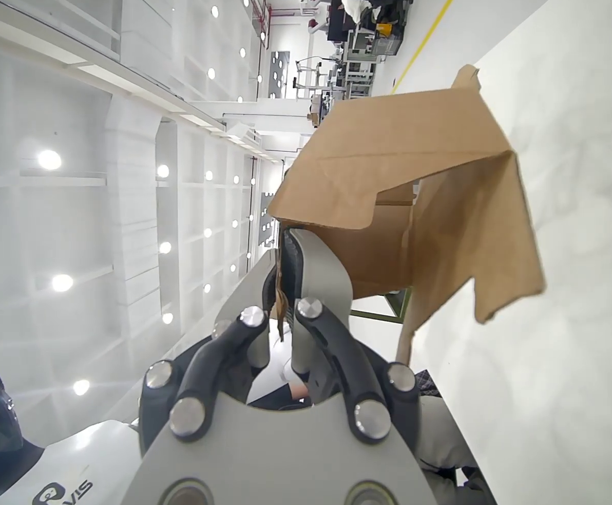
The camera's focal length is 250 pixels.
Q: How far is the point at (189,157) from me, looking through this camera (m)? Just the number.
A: 4.936
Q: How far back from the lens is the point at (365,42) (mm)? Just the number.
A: 3384
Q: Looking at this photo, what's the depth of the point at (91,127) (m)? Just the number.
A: 3.357
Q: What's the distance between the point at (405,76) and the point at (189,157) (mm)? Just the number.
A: 4213
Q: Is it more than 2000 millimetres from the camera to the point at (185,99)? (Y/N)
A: Y.
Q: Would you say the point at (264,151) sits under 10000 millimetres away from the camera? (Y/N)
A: Y.
